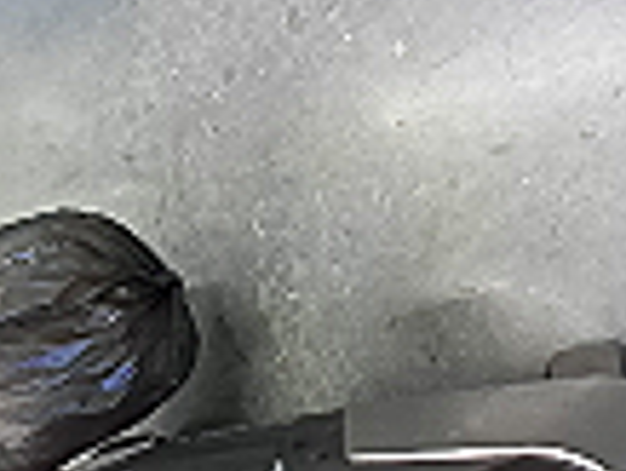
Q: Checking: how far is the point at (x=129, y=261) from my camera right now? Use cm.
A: 52.7
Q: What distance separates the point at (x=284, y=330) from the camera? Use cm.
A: 65.2
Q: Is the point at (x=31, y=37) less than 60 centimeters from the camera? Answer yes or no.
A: No
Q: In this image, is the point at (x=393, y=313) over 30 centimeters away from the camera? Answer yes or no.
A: Yes
